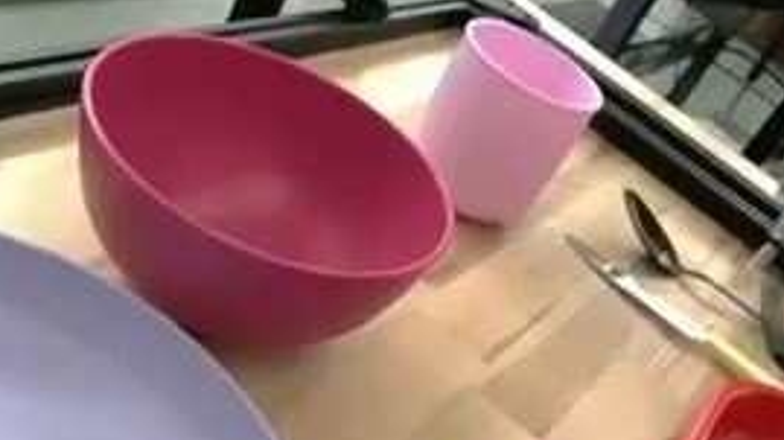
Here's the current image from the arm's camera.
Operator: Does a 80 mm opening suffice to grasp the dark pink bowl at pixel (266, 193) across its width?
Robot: No
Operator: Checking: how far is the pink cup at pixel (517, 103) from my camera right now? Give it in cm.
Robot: 49.9 cm
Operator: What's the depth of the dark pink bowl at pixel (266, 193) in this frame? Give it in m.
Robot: 0.431 m
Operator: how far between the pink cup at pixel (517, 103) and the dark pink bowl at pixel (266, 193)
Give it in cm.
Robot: 15.2 cm
